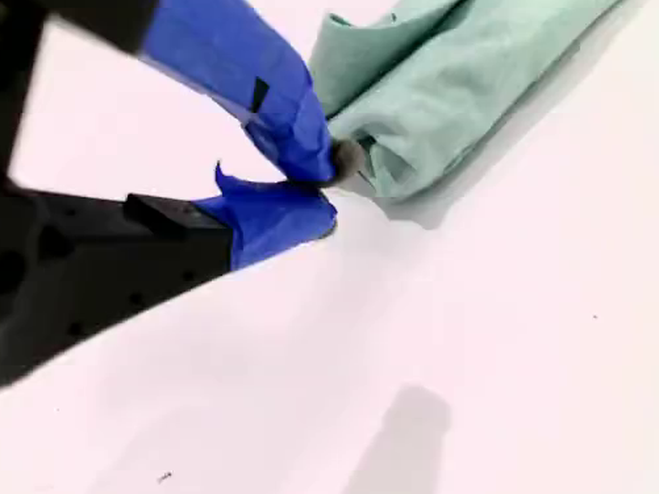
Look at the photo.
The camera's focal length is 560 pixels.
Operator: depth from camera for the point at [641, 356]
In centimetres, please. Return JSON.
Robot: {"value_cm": 15.3}
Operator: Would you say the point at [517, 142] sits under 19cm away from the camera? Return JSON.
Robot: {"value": false}
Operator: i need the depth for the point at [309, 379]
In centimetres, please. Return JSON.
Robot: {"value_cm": 21.2}
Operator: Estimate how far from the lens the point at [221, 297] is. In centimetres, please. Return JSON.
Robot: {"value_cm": 28.3}
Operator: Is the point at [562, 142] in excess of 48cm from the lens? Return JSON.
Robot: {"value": false}
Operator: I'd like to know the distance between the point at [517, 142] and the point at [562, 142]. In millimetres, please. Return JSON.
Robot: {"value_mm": 22}
